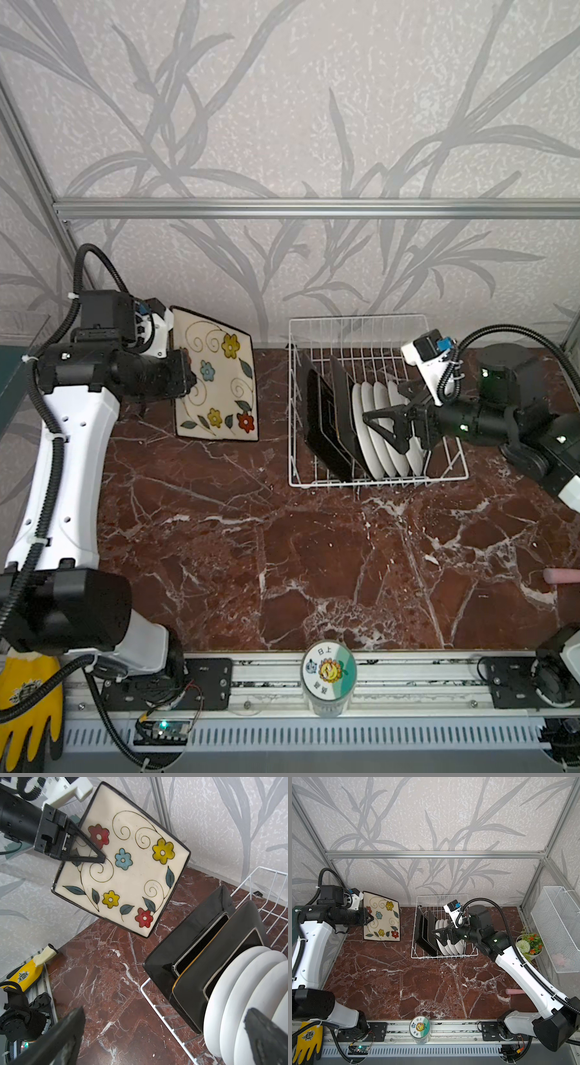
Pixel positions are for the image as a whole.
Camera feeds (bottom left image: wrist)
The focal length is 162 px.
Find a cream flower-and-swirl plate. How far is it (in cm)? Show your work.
Position in the image: (128, 861)
Edge pixels: (97, 915), (147, 815)
Span in pixels = sqrt((147 - 97)**2 + (915 - 815)**2) = 112 px
Real span ~ 21.4 cm
Distance = focal length * real span / span in pixels = 162 * 21.4 / 112 = 31.0 cm
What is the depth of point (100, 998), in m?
0.475
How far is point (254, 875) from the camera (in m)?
0.566
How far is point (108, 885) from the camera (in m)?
0.334
